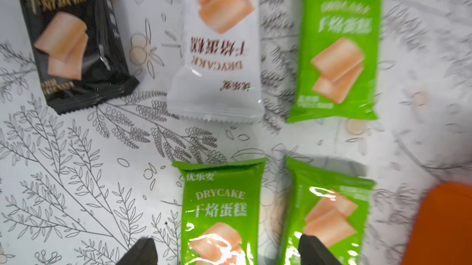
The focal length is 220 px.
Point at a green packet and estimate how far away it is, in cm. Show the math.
Location: (330, 212)
Opposite edges: (284, 227), (361, 243)
Size in the image = sqrt((361 - 284)^2 + (243 - 227)^2) = 79 px
Real size: about 4.5 cm
Distance from the camera = focal length * real size / size in the image = 220 * 4.5 / 79 = 12.5 cm
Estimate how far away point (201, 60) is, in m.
0.120
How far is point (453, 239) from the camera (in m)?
0.116
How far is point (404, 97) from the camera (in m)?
0.139
